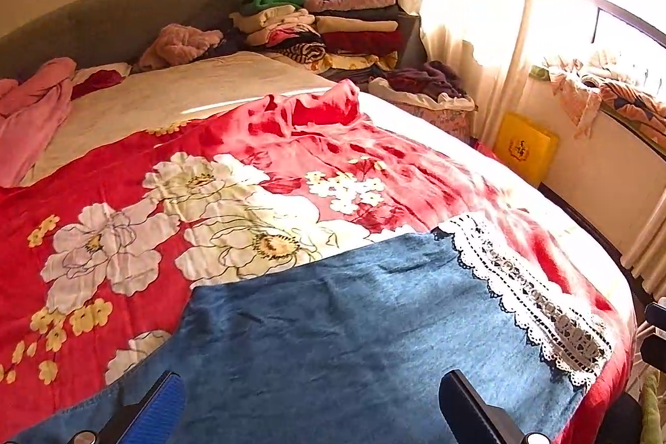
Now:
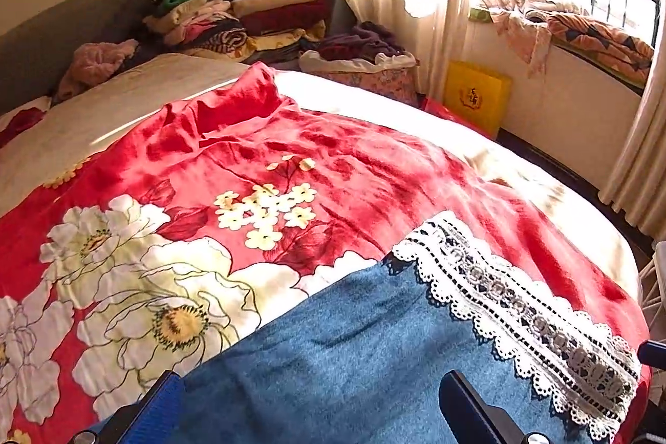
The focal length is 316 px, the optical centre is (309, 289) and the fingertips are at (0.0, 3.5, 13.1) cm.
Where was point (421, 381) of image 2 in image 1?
[449, 308]
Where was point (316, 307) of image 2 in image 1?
[383, 248]
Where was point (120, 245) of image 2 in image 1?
[226, 186]
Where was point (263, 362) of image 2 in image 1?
[343, 273]
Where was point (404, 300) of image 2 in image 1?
[442, 257]
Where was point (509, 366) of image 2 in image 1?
[510, 316]
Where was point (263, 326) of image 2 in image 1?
[345, 252]
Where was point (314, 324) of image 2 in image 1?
[380, 257]
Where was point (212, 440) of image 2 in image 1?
[297, 314]
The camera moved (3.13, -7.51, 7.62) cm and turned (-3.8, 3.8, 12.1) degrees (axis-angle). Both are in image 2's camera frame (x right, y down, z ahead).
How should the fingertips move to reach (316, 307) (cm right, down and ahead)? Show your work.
Same point in image 1: (383, 248)
Lens distortion: small
Corrected for the turn = (383, 248) rotated by (3.8, -3.8, -12.1) degrees = (350, 215)
Parallax in y = 215 - 307 = -92 px
Pixels from centre = 215 - 289 = -74 px
Depth = (focal length · move down - pixels from centre · move ahead) / parallax = (316 · (-7.51) - (-74) · 7.62) / (-92) = (-2373.16 - (-563.88)) / (-92) = -1809.28 / (-92) = 19.7 cm
Right of the camera = (x - centre x) · depth / focal length = (316 - 309) · 19.7 / 316 = 0.4 cm
Down from the camera = (y - centre y) · depth / focal length = (307 - 289) · 19.7 / 316 = 1.1 cm
From the fingertips = (right, down, depth) - fingertips = (0.4, 1.1, 19.7) - (0.0, 3.5, 13.1) = (0.4, -2.4, 6.6) cm
Is that point where the fingertips would close? no
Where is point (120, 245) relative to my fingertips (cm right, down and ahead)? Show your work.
Same point in image 1: (226, 186)
Lens distortion: large, but it mostly cancels out here
Corrected for the turn = (226, 186) rotated by (3.8, -3.8, -12.1) degrees = (178, 183)
Parallax in y = 183 - 245 = -62 px
Pixels from centre = 183 - 289 = -106 px
Depth = (focal length · move down - pixels from centre · move ahead) / parallax = (316 · (-7.51) - (-106) · 7.62) / (-62) = (-2373.16 - (-807.72)) / (-62) = -1565.44 / (-62) = 25.2 cm
Right of the camera ≈ -17.4 cm
Down from the camera ≈ -4.1 cm
From the fingertips = (right, down, depth) - fingertips = (-17.4, -4.1, 25.2) - (0.0, 3.5, 13.1) = (-17.4, -7.6, 12.1) cm
Is that point where the fingertips would close? no
